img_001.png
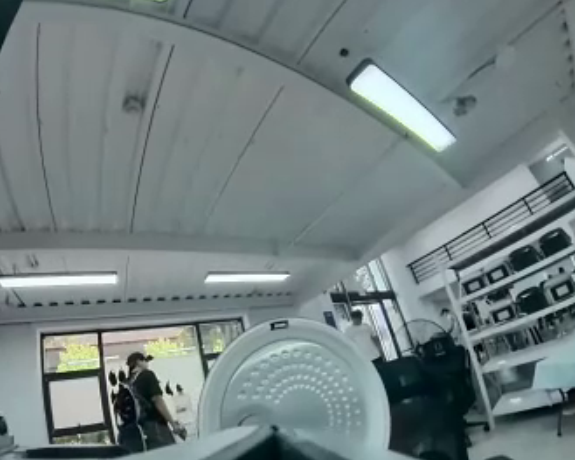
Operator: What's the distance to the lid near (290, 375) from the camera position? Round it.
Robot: ~0.3 m
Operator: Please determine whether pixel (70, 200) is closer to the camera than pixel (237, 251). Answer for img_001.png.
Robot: yep
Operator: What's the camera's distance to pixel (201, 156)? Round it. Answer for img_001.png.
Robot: ~2.0 m
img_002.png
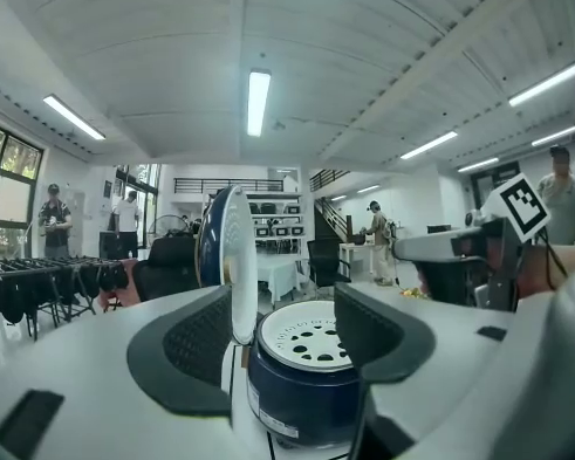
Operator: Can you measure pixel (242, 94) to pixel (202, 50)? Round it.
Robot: ~0.7 m
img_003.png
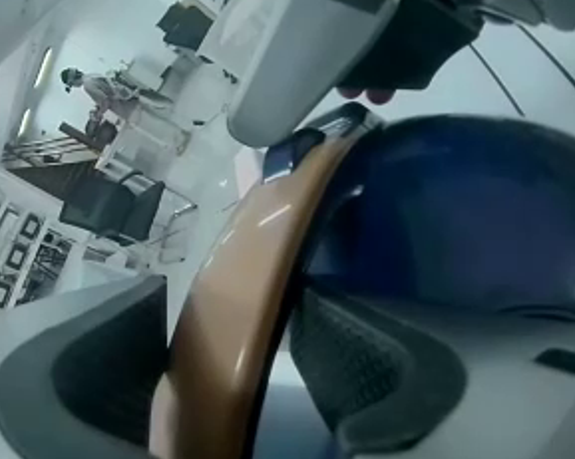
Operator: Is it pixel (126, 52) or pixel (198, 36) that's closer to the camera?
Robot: pixel (198, 36)
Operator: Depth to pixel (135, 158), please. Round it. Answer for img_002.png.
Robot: ~2.8 m
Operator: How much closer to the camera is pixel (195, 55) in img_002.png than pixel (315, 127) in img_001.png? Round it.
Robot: 1.0 m
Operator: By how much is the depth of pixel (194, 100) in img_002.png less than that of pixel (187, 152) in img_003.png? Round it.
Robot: 1.4 m
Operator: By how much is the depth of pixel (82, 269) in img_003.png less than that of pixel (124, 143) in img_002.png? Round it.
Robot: 0.3 m
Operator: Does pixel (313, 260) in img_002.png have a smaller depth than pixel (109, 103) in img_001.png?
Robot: nope
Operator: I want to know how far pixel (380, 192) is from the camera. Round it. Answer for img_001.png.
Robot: ~3.1 m
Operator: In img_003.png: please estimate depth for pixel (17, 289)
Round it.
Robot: ~2.1 m
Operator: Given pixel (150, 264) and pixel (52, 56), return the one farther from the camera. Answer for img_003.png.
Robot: pixel (52, 56)
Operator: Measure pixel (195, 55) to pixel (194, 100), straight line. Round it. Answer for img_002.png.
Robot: ~0.7 m
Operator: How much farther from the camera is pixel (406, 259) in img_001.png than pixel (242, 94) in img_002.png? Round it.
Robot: 4.6 m
